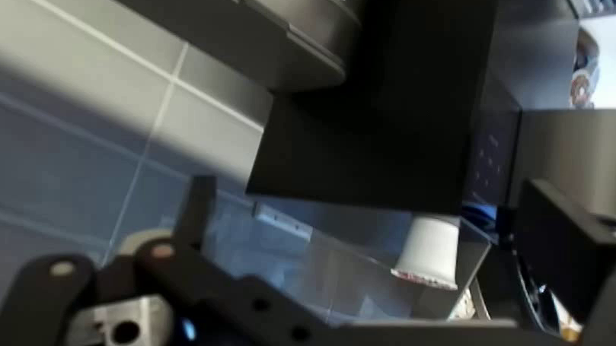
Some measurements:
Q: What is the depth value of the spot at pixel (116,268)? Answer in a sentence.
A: From the viewpoint of this photo, the spot at pixel (116,268) is 11.4 cm away.
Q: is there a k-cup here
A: Yes.
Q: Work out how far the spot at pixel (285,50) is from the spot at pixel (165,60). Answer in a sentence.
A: The real-world distance between the spot at pixel (285,50) and the spot at pixel (165,60) is approximately 19.3 cm.
